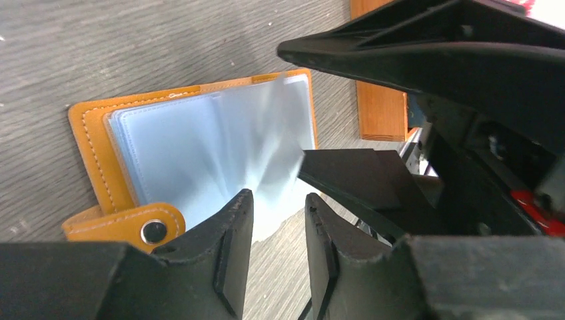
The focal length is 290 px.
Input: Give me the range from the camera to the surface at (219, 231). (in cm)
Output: 9.1 centimeters.
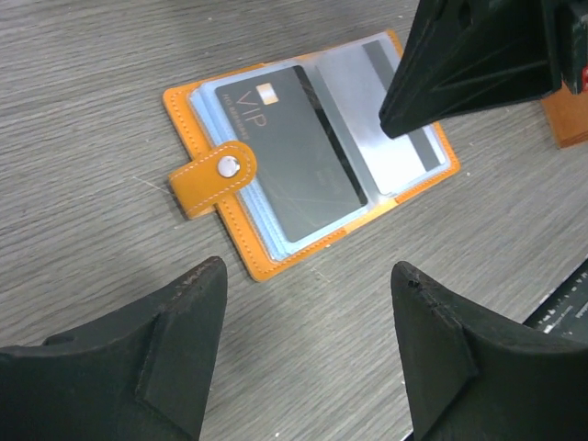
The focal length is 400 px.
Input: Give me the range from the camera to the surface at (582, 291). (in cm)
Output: 29.1 centimeters.
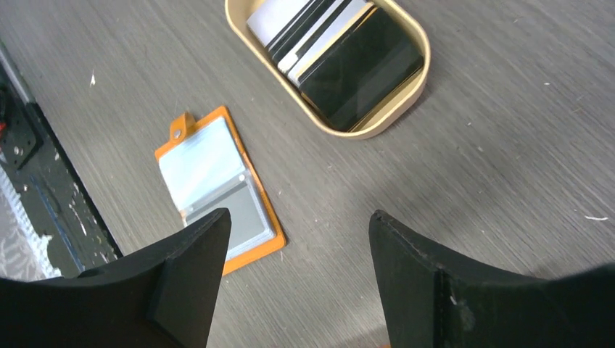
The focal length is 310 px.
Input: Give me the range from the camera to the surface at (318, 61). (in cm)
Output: 25.7 centimeters.
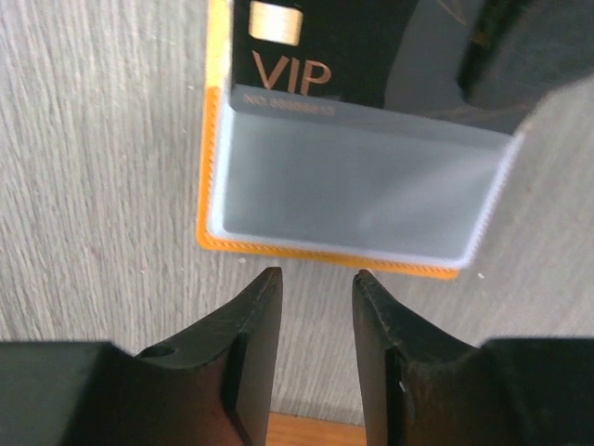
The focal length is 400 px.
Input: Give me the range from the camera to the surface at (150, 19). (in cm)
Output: 11.3 centimeters.
